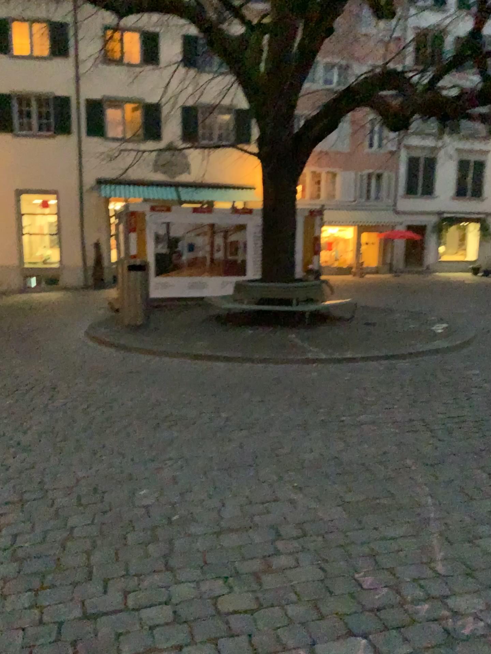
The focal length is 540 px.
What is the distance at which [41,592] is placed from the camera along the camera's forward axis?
2.25 metres

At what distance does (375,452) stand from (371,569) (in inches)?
57.5

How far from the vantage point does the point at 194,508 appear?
299cm

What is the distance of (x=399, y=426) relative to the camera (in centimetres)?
438

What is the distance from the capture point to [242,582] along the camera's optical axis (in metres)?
2.32

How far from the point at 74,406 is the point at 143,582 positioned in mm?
2752

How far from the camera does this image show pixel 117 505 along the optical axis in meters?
3.01

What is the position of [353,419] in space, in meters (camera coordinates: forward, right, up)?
(4.60, 0.92, -0.84)

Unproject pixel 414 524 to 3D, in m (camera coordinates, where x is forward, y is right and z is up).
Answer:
(2.83, 0.89, -1.06)

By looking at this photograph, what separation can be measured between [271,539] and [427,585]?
0.74 meters

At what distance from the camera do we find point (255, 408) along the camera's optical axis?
16.1 ft

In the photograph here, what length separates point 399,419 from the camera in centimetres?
458

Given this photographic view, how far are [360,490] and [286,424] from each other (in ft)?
4.30

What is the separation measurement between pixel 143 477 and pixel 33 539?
83cm

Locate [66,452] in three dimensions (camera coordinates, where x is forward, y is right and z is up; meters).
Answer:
(3.79, -1.24, -0.92)

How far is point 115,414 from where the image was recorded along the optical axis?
467 centimetres

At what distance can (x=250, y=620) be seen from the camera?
2.09 metres
